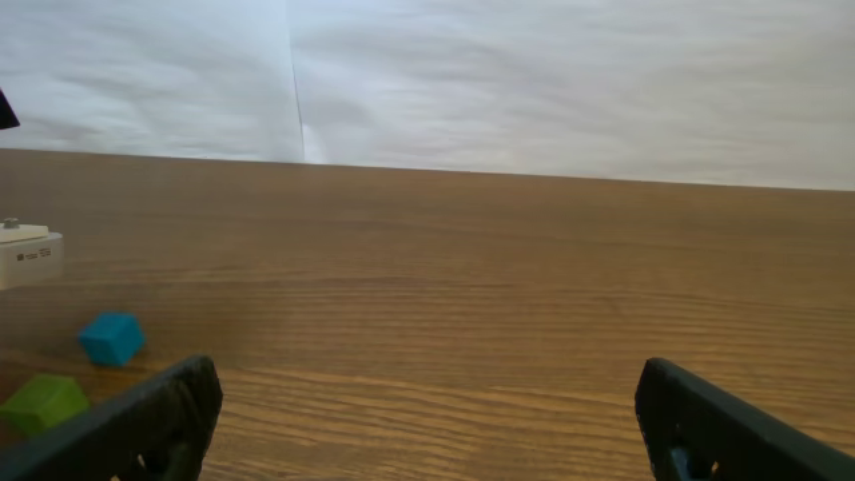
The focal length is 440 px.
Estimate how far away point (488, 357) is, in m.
0.336
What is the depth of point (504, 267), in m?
0.436
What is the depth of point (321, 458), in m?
0.263
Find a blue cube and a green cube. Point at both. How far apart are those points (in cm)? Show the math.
Blue cube: pixel (111, 338), depth ≈ 30.9 cm
Green cube: pixel (43, 402), depth ≈ 25.9 cm
Offset in the image plane ≈ 2.8 cm
Depth offset = 30.9 - 25.9 = 5.0 cm
Distance = √(offset in the image plane² + depth offset²) = √(2.8² + 5.0²) = 5.7 cm
